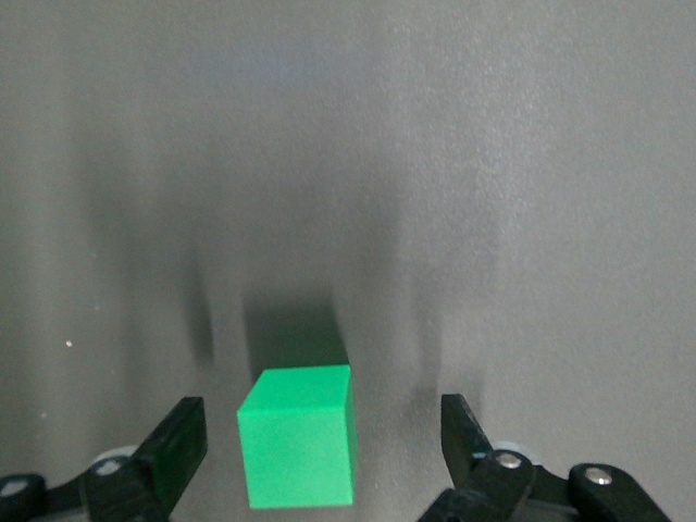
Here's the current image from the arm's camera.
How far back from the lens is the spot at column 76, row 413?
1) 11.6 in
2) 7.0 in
2
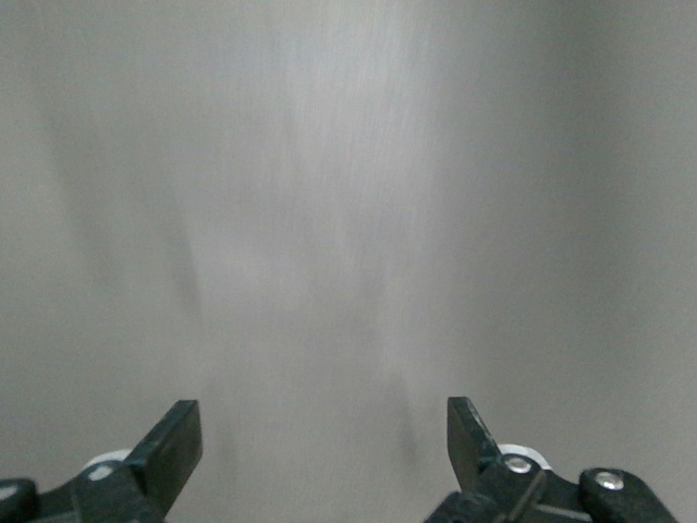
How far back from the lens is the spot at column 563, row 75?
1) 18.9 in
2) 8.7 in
2
